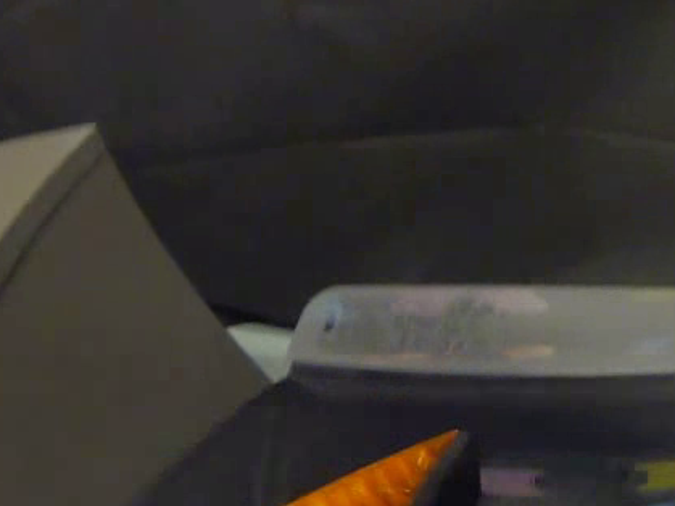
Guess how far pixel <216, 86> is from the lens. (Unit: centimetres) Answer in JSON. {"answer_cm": 58.0}
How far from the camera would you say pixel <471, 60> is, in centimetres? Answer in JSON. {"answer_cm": 49.3}
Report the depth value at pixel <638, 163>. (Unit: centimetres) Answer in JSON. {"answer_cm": 53.7}
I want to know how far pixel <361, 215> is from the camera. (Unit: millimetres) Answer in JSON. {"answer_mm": 692}
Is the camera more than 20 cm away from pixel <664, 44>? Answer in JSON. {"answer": true}
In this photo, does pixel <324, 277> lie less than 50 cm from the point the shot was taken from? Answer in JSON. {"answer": false}
